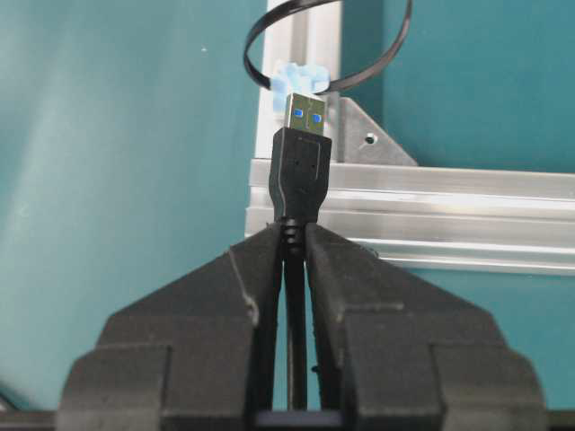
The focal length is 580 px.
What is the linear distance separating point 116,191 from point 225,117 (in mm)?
54

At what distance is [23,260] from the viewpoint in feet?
0.733

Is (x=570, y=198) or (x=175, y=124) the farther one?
(x=175, y=124)

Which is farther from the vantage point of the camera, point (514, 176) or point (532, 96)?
point (532, 96)

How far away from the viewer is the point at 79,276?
0.726ft

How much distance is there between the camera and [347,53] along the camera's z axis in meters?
0.256

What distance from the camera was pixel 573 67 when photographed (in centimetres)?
25.2

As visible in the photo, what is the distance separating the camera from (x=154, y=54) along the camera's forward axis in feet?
0.838

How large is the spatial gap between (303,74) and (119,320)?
0.492 feet

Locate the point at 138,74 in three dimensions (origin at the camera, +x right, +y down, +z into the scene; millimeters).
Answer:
(-63, -65, 252)

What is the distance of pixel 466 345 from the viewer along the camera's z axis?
7.4 cm

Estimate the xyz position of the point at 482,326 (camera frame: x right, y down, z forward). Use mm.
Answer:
(27, 14, 78)

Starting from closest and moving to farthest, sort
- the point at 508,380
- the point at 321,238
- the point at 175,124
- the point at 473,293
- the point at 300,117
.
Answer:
the point at 508,380 → the point at 321,238 → the point at 300,117 → the point at 473,293 → the point at 175,124

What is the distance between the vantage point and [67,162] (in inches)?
9.36

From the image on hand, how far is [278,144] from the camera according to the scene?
0.165m

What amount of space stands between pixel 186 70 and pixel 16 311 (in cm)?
12.0

